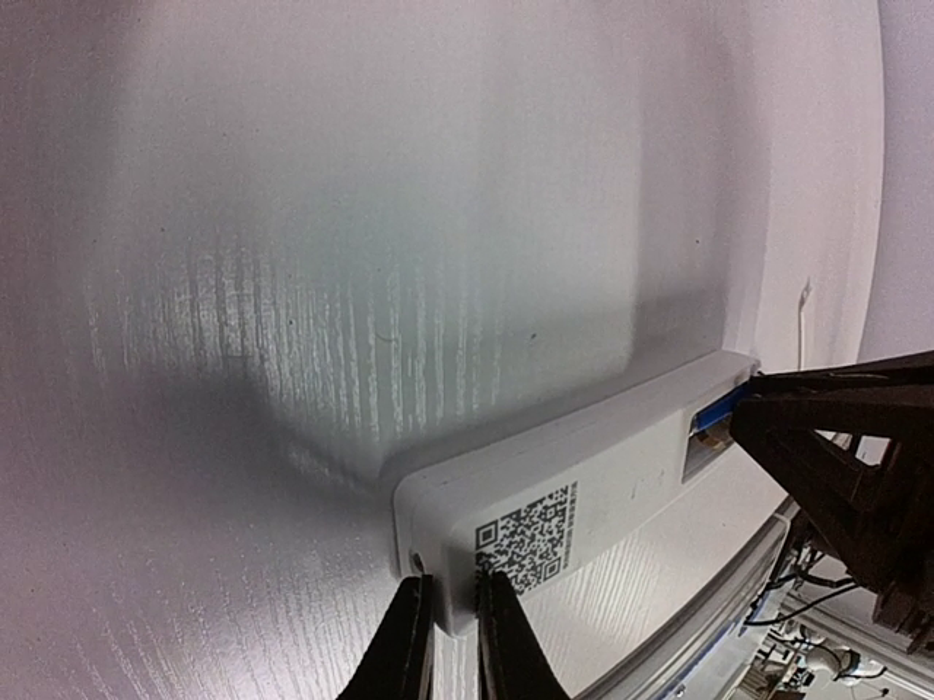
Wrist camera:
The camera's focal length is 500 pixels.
(1) I'd like the distance from the camera to the QR label at (529, 535). Report lengths in metres. Round it.
Solution: 0.10
(2) left or right for the QR label at (529, 535)
Solution: right
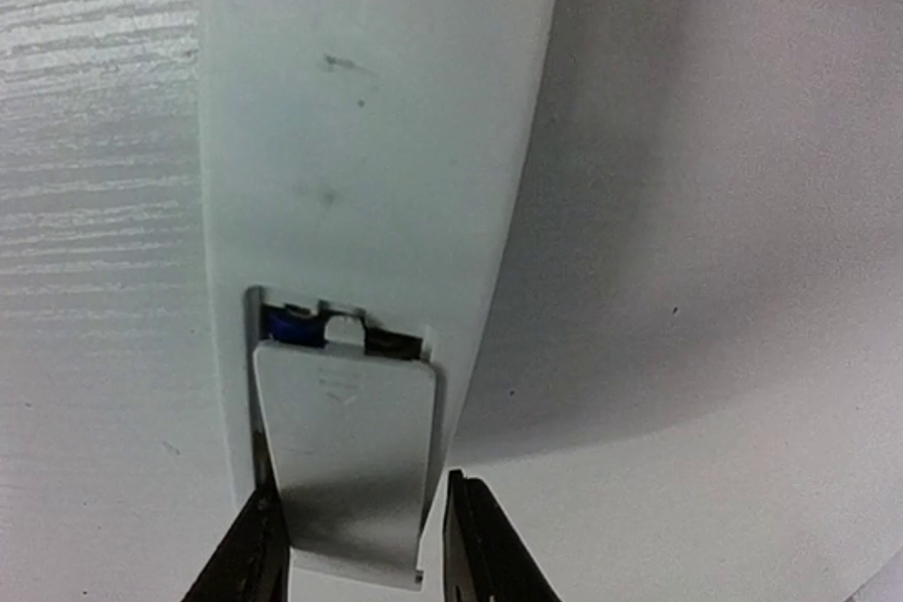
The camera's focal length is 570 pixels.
(3) I'd like the distance from the camera to the white remote control at (381, 70). Report lengths in metres. Round it.
Solution: 0.06
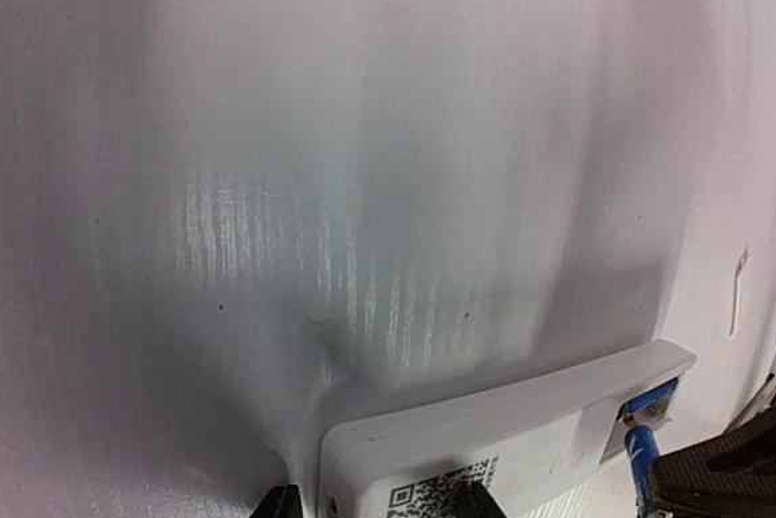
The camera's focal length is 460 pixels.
(4) I'd like the distance from the camera to the QR code at (429, 502). Report lengths in metres. Round it.
Solution: 0.09
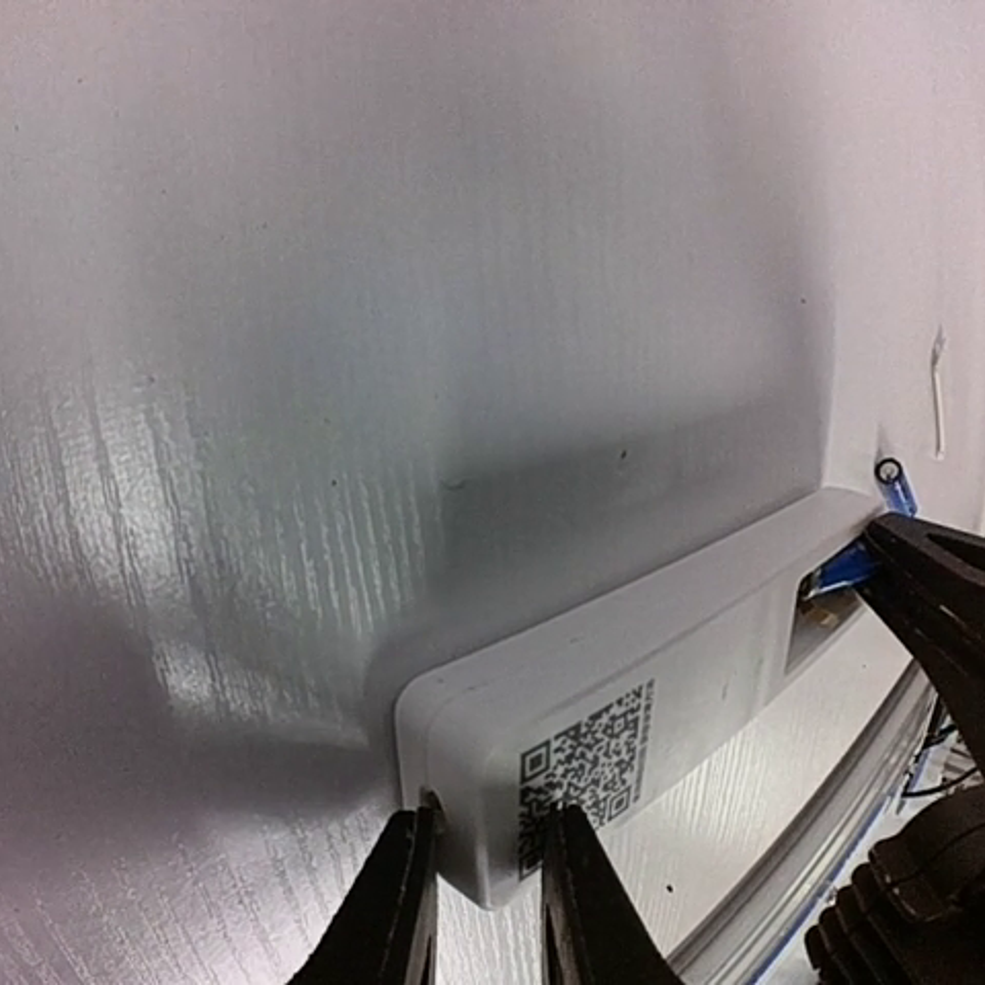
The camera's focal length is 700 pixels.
(5) I'd like the distance from the camera to the qr label at (583, 750). Report lengths in metres. Round it.
Solution: 0.09
